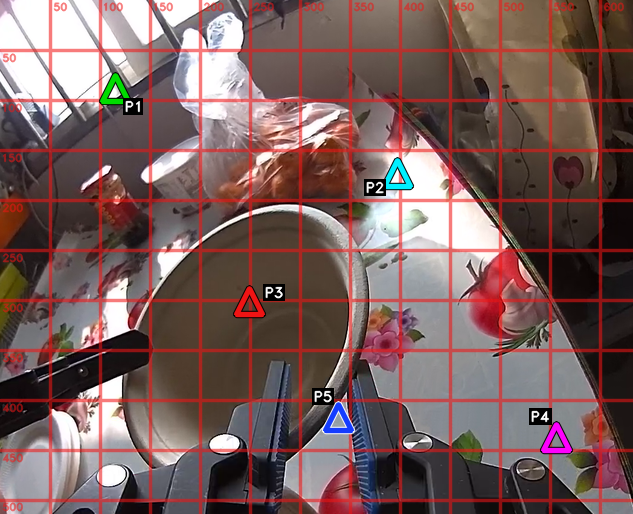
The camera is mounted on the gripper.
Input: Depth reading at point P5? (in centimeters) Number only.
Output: 22.9
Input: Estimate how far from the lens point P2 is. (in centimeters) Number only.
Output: 39.8
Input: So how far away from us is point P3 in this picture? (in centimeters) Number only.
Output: 19.8
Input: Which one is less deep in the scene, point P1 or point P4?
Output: point P4
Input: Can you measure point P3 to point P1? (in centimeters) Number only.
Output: 71.6
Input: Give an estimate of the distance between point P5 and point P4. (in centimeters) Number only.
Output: 14.0
